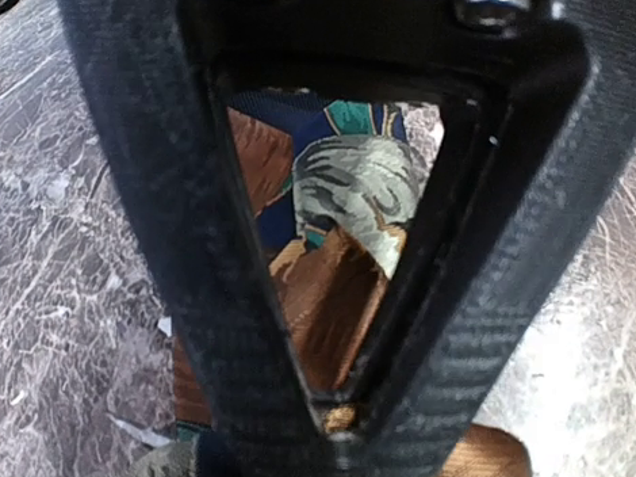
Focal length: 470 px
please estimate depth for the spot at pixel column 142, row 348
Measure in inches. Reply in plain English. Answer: The camera is 4.8 inches from the spot at pixel column 142, row 348.
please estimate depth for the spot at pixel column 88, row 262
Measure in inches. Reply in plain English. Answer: The camera is 5.5 inches from the spot at pixel column 88, row 262.
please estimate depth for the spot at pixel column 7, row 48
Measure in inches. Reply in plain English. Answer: The camera is 8.5 inches from the spot at pixel column 7, row 48.
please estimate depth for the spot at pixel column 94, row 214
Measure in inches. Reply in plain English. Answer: The camera is 5.8 inches from the spot at pixel column 94, row 214.
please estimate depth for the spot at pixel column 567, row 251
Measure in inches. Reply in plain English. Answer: The camera is 1.5 inches from the spot at pixel column 567, row 251.
